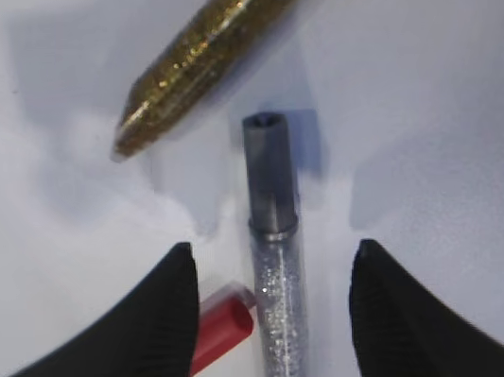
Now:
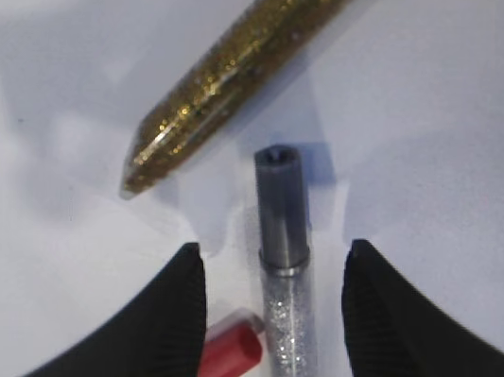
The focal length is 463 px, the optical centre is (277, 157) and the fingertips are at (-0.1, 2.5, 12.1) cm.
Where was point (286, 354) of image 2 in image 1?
[275, 324]
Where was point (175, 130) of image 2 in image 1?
[164, 91]
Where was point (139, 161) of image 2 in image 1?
[130, 123]
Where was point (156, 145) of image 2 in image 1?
[146, 106]
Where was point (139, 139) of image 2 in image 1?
[130, 101]
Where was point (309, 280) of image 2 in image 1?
[298, 247]
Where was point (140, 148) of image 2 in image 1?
[131, 111]
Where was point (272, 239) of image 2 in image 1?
[260, 204]
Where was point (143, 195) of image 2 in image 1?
[133, 159]
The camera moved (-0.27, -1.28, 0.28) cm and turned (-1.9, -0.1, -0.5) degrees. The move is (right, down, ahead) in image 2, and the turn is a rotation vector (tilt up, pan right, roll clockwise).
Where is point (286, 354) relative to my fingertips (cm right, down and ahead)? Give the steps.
Same point in image 1: (275, 324)
Lens distortion: small
Corrected for the turn = (275, 324) rotated by (1.9, 0.1, 0.5) degrees = (274, 307)
Parallax in y = 307 - 354 = -47 px
Pixels from centre = 307 - 157 = 150 px
Depth = (focal length * move down - pixels from centre * move ahead) / parallax = (463 * (-1.28) - 150 * 0.28) / (-47) = (-592.64 - 42) / (-47) = -634.64 / (-47) = 13.5 cm
Right of the camera = (x - centre x) * depth / focal length = (286 - 277) * 13.5 / 463 = 0.3 cm
Down from the camera = (y - centre y) * depth / focal length = (354 - 157) * 13.5 / 463 = 5.7 cm
Offset = (right, down, depth) - fingertips = (0.3, 5.7, 13.5) - (-0.1, 2.5, 12.1) = (0.4, 3.2, 1.4) cm
If I closed now, would that point be between the fingertips? no
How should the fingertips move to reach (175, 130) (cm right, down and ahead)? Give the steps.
Same point in image 1: (164, 91)
Lens distortion: small
Corrected for the turn = (164, 91) rotated by (1.9, 0.1, 0.5) degrees = (165, 74)
Parallax in y = 74 - 130 = -56 px
Pixels from centre = 74 - 157 = -83 px
Depth = (focal length * move down - pixels from centre * move ahead) / parallax = (463 * (-1.28) - (-83) * 0.28) / (-56) = (-592.64 - (-23.24)) / (-56) = -569.4 / (-56) = 10.2 cm
Right of the camera = (x - centre x) * depth / focal length = (175 - 277) * 10.2 / 463 = -2.2 cm
Down from the camera = (y - centre y) * depth / focal length = (130 - 157) * 10.2 / 463 = -0.6 cm
Offset = (right, down, depth) - fingertips = (-2.2, -0.6, 10.2) - (-0.1, 2.5, 12.1) = (-2.1, -3.1, -1.9) cm
If I closed now, would that point be between the fingertips? no
